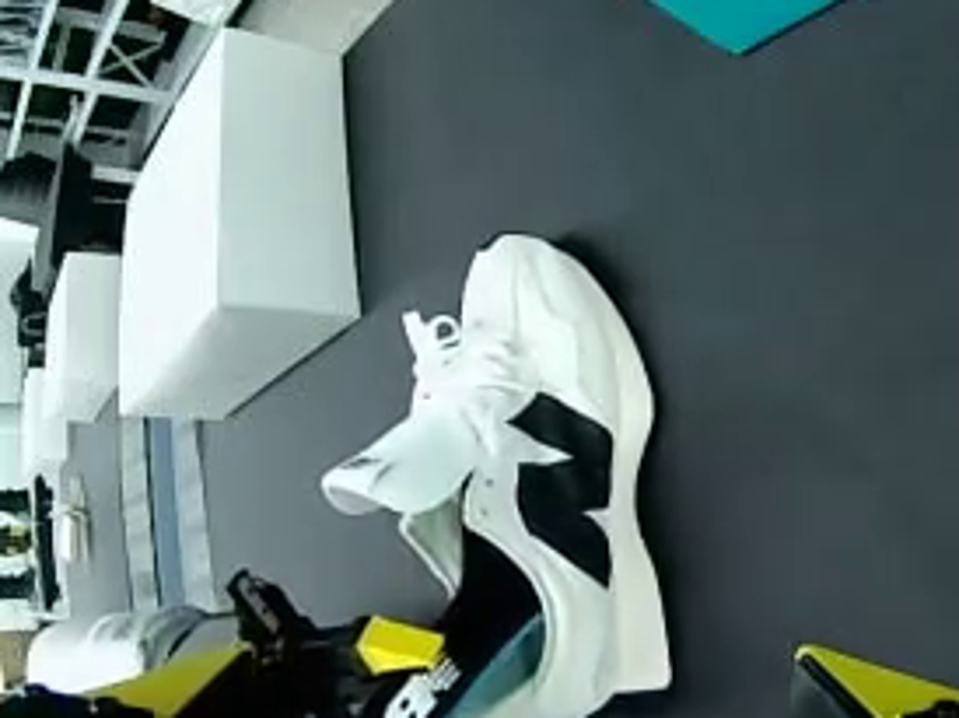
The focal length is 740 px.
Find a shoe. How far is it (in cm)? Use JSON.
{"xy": [512, 467], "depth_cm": 37.2}
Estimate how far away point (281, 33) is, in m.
2.90
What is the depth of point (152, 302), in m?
0.72
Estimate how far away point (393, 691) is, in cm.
34.7
